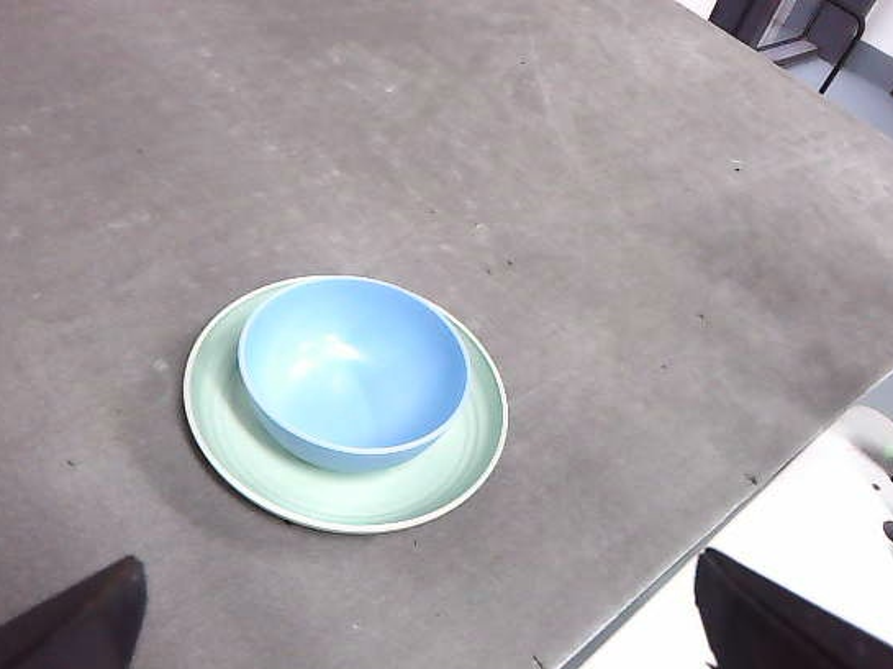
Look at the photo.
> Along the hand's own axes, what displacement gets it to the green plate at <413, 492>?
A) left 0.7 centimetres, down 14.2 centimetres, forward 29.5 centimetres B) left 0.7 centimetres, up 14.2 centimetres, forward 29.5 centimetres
A) left 0.7 centimetres, down 14.2 centimetres, forward 29.5 centimetres
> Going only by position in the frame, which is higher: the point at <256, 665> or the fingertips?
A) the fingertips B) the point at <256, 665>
A) the fingertips
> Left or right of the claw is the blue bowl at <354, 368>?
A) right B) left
B) left
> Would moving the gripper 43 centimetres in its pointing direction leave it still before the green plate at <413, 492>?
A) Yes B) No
B) No
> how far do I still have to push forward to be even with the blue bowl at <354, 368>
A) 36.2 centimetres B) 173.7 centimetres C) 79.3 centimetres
A) 36.2 centimetres
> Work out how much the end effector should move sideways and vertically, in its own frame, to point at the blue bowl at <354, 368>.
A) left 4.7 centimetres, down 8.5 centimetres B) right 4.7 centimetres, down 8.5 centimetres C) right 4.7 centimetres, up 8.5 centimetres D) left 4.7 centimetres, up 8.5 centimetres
A) left 4.7 centimetres, down 8.5 centimetres
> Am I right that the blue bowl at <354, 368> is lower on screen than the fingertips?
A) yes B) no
B) no
